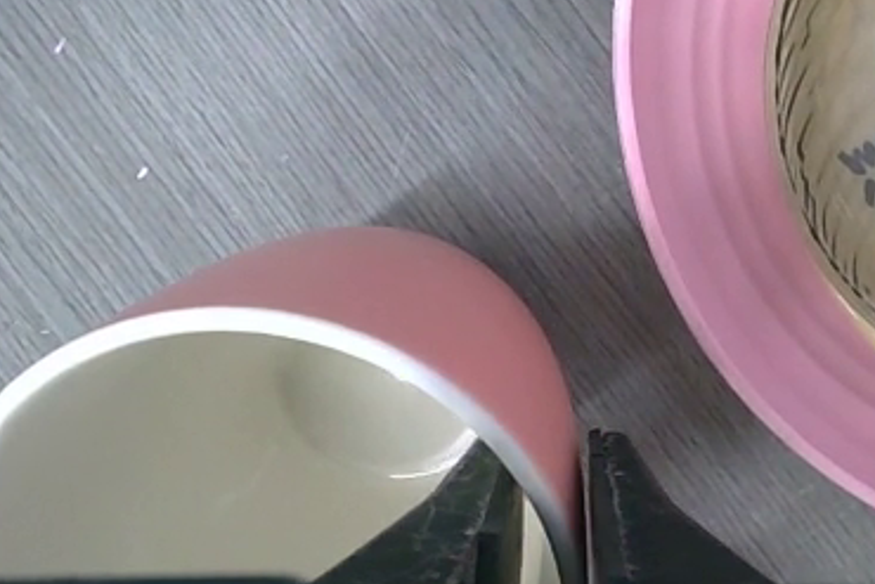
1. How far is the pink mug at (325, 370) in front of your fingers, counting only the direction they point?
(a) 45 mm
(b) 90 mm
a
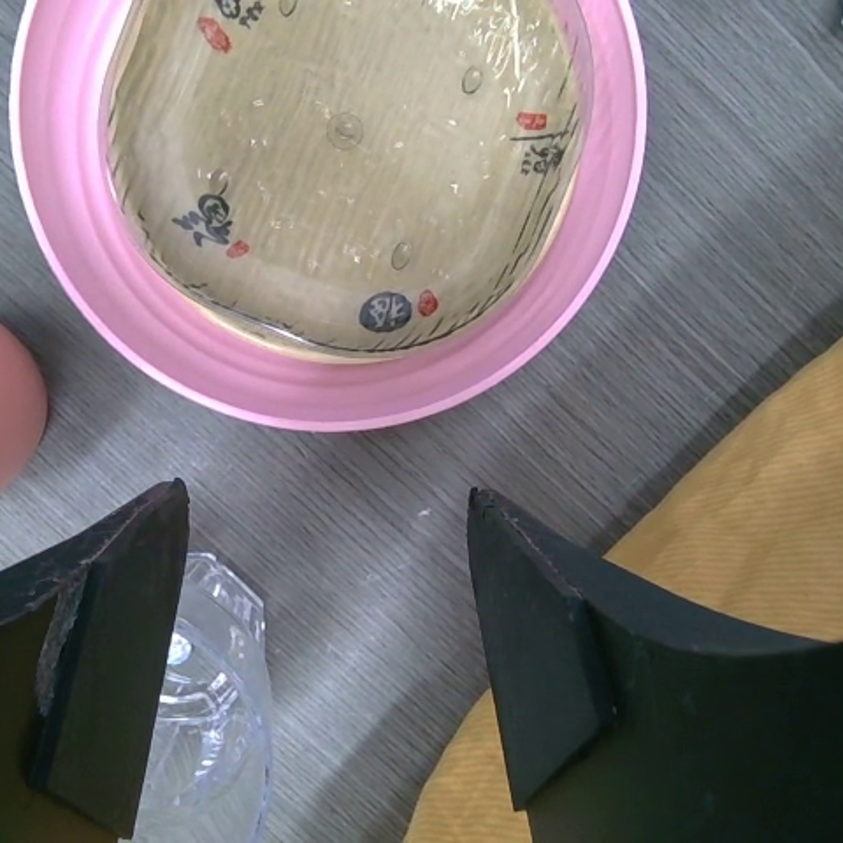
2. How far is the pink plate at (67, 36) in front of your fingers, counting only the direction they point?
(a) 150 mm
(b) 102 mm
a
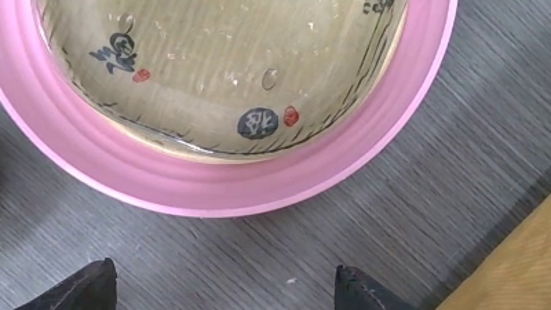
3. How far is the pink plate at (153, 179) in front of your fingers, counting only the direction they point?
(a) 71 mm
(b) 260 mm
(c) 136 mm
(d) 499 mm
a
